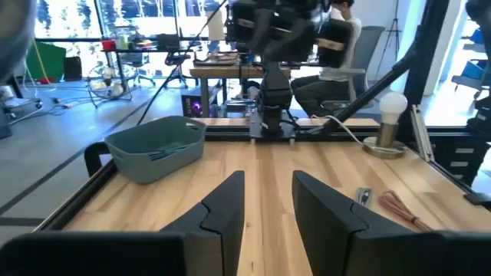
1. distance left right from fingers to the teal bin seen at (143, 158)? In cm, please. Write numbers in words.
Left by twenty-one centimetres
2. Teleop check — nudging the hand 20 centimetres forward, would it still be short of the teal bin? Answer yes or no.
Yes
